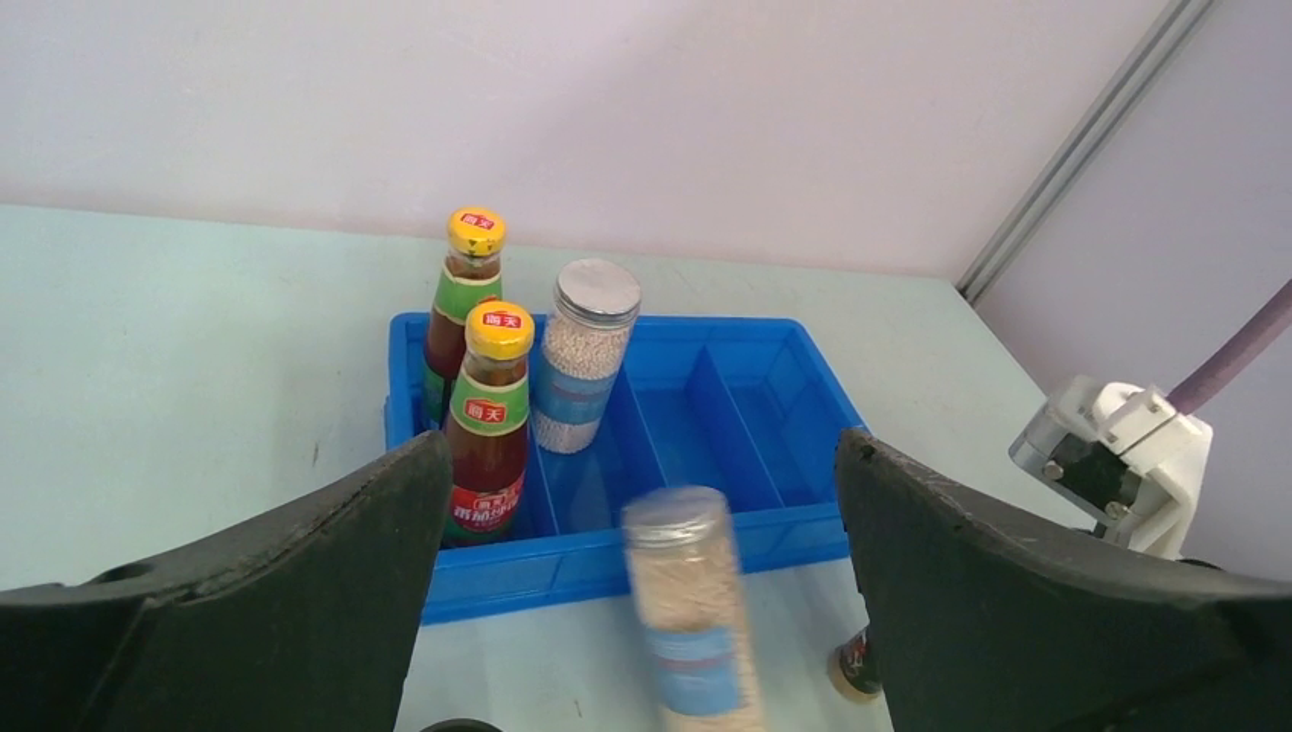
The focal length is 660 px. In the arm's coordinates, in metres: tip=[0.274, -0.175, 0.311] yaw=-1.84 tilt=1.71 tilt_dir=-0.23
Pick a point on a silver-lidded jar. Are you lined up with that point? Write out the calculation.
Silver-lidded jar: pixel (599, 290)
Going straight down, the gripper lands: below the picture
Offset right in the picture ≈ 0.011 m
Offset up in the picture ≈ 0.255 m
Picture right, in the arm's axes = (cos(yaw), sin(yaw)) = (cos(-1.84), sin(-1.84)) = (-0.266, -0.964)
Picture up, in the arm's axes = (-sin(yaw), cos(yaw)) = (0.964, -0.266)
Move = offset right × picture right + offset up × picture up = 0.011 × (-0.266, -0.964) + 0.255 × (0.964, -0.266) = (0.243, -0.078) m
Goal = tip + move = (0.274, -0.175) + (0.243, -0.078) = (0.517, -0.253) m
Length of the move = √(0.243² + (-0.078)²) = 0.255 m
Lined up (within 0.02 m)? 0.255 ≥ 0.02, so no
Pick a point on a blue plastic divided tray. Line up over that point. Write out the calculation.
Blue plastic divided tray: pixel (729, 412)
Going straight down, the gripper lands: below the picture
Offset right in the picture ≈ 0.143 m
Offset up in the picture ≈ 0.273 m
Picture right, in the arm's axes = (cos(yaw), sin(yaw)) = (cos(-1.84), sin(-1.84)) = (-0.266, -0.964)
Picture up, in the arm's axes = (-sin(yaw), cos(yaw)) = (0.964, -0.266)
Move = offset right × picture right + offset up × picture up = 0.143 × (-0.266, -0.964) + 0.273 × (0.964, -0.266) = (0.225, -0.210) m
Goal = tip + move = (0.274, -0.175) + (0.225, -0.210) = (0.499, -0.385) m
Length of the move = √(0.225² + (-0.210)²) = 0.308 m
Lined up before moving (within 0.02 m)? 0.308 ≥ 0.02, so no
